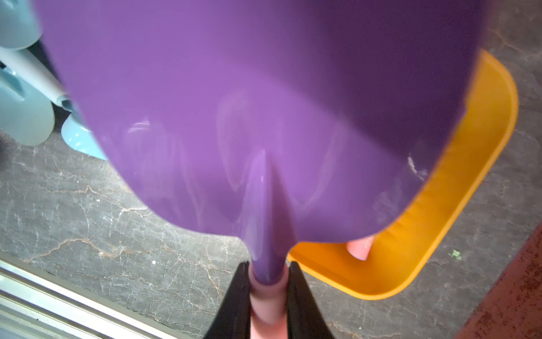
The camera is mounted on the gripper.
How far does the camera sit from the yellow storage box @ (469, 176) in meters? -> Close to 0.191 meters.
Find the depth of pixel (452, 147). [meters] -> Maybe 0.218 meters.
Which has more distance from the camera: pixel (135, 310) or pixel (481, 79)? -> My answer is pixel (135, 310).
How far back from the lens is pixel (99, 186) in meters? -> It's about 0.237 meters away.
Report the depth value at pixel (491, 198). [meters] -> Roughly 0.261 meters.
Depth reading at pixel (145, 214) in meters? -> Close to 0.246 meters.
